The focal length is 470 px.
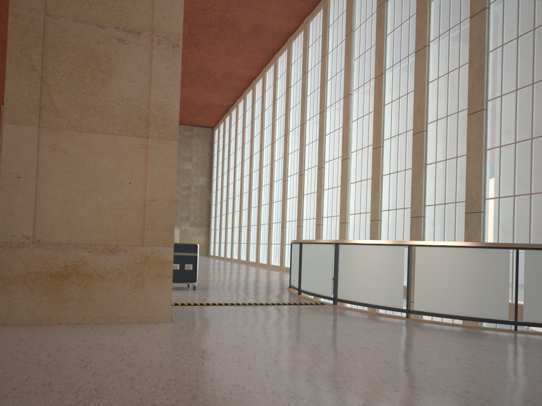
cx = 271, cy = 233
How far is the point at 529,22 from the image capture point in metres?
14.4

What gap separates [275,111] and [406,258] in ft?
71.4

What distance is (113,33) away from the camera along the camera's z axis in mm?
8798

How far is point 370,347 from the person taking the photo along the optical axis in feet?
24.1

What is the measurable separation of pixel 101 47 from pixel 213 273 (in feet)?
54.6

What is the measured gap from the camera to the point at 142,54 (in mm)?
8951

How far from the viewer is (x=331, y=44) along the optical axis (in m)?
28.5

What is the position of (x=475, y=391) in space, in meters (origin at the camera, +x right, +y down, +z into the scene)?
(2.27, 1.76, 5.20)

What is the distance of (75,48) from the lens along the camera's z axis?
28.2 feet

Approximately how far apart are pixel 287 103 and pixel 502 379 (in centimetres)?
3170

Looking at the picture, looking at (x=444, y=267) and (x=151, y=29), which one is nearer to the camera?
(x=151, y=29)

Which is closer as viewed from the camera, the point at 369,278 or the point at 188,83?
the point at 369,278

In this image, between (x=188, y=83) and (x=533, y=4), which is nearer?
(x=533, y=4)

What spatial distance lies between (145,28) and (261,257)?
3219 centimetres

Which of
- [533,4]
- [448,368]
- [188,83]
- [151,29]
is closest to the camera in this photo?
[448,368]

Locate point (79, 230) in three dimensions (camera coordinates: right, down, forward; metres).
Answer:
(-3.51, -0.05, 8.57)

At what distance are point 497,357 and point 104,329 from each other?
6377 millimetres

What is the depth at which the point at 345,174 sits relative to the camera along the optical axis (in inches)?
1005

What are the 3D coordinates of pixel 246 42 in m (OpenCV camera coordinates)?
(-1.91, -14.91, 36.39)

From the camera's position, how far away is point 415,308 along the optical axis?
10.5 metres

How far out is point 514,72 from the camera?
14900 millimetres

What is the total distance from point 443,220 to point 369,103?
8561mm

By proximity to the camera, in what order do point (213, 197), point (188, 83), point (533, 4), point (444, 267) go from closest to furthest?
point (444, 267) < point (533, 4) < point (188, 83) < point (213, 197)
